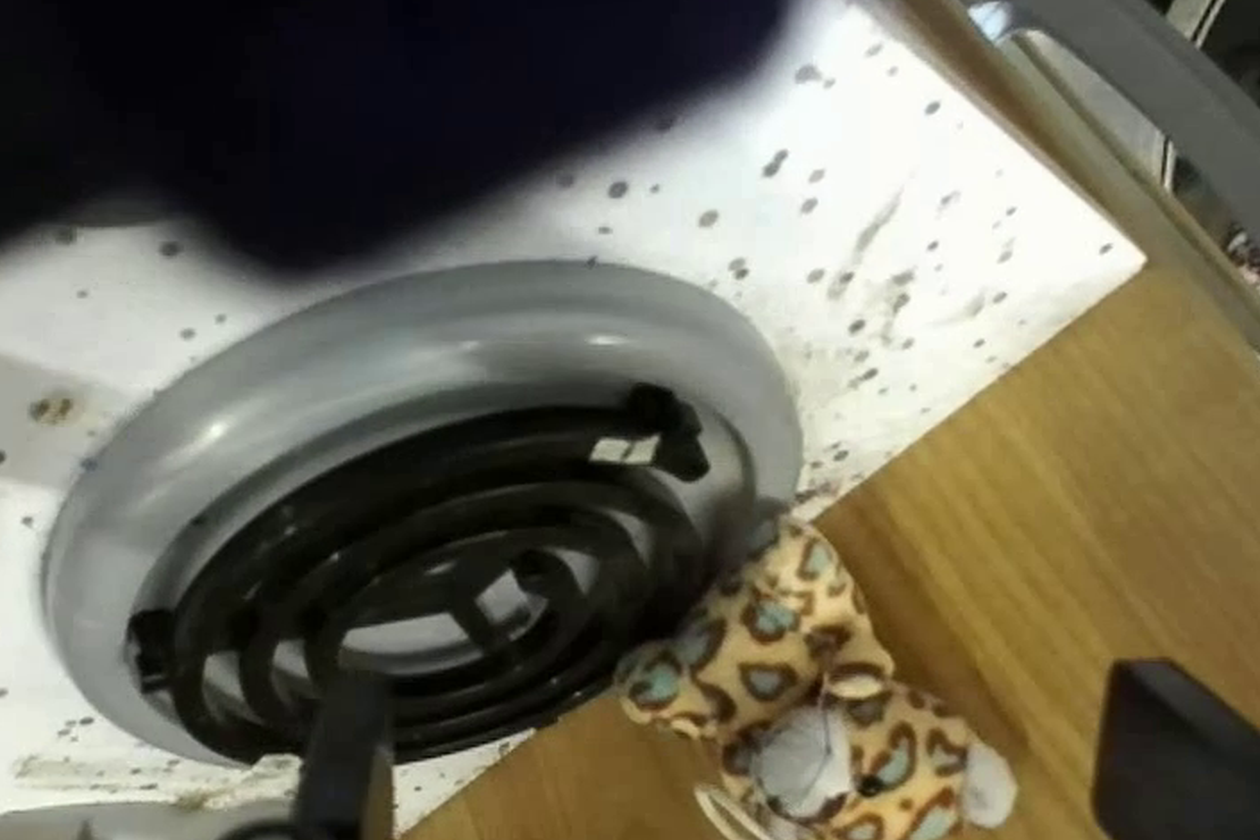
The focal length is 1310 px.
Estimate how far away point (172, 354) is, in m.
0.162
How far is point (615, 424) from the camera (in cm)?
19.1
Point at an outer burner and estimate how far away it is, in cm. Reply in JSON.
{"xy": [435, 495], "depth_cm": 19.1}
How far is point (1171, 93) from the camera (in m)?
0.265
